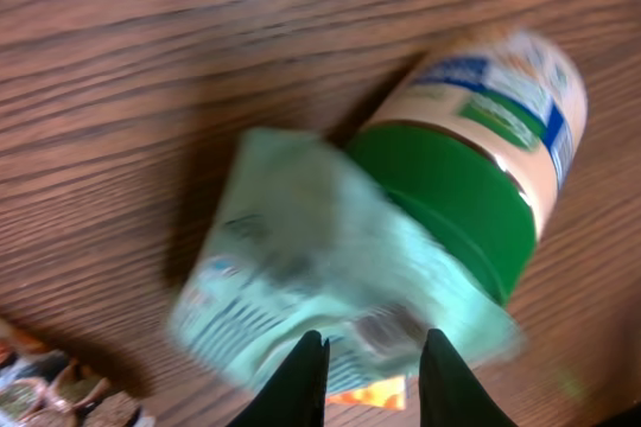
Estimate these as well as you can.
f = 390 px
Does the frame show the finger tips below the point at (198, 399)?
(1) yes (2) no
2
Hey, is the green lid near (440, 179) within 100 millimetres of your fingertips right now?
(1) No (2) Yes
2
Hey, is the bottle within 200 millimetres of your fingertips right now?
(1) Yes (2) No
1
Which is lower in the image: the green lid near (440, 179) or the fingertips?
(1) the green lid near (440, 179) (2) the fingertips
2
